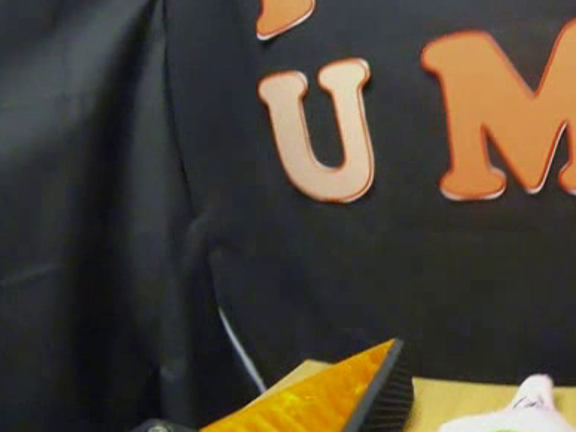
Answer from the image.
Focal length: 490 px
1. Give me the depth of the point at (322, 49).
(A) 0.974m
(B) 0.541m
A
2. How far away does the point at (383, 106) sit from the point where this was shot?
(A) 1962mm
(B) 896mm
B
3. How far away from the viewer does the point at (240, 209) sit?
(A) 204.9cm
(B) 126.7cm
B
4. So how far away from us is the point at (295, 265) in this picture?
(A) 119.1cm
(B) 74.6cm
A
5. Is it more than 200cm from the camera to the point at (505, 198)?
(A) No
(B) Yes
A
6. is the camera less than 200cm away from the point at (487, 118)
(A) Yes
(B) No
A
